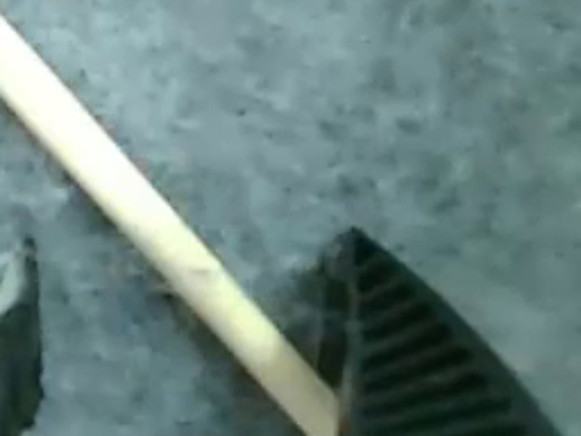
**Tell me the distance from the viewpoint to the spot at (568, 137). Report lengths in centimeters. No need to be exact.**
Its depth is about 12 centimeters.

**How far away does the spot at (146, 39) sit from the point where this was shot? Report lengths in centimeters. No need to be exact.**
Approximately 11 centimeters.

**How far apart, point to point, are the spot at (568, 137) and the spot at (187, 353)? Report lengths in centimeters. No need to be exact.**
Just about 5 centimeters.

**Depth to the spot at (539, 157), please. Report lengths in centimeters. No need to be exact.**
Roughly 12 centimeters.

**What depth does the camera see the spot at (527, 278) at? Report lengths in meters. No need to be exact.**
Around 0.13 meters.

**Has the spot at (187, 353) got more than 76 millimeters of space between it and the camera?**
yes

